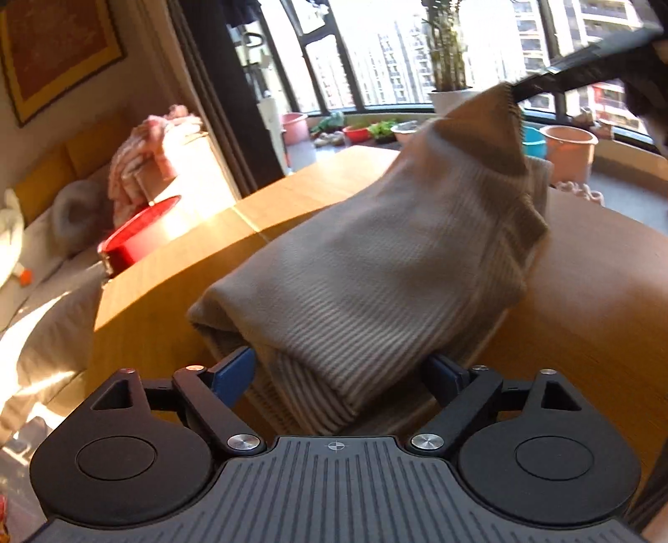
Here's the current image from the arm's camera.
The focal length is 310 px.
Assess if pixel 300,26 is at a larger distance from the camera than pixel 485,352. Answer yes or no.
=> yes
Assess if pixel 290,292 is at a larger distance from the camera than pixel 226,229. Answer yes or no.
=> no
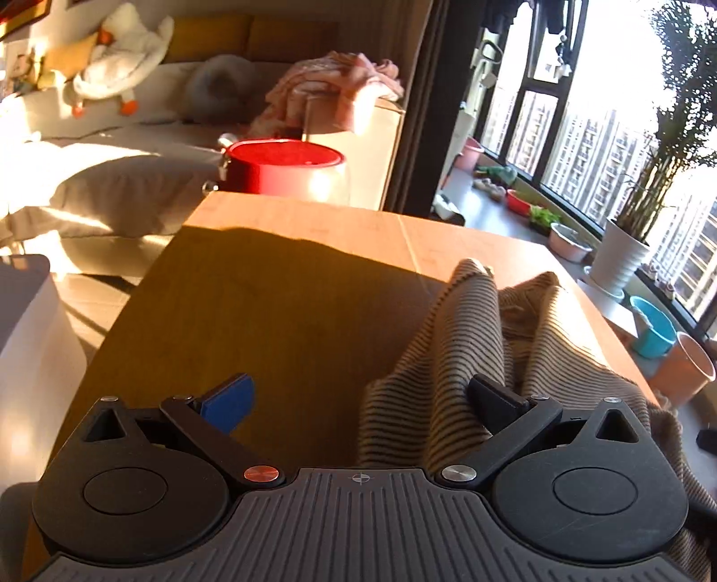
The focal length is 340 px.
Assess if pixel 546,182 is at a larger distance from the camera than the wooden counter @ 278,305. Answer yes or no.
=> yes
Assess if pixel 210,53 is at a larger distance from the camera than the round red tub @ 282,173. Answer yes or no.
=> yes
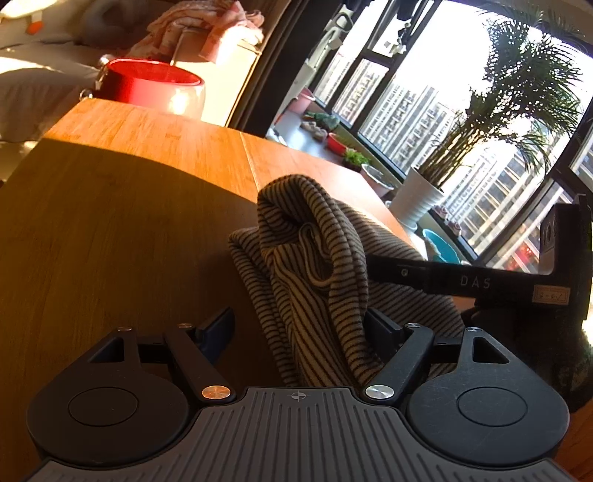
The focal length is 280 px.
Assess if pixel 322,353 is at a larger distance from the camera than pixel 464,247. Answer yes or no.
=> no
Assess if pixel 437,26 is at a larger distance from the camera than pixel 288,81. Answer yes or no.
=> yes
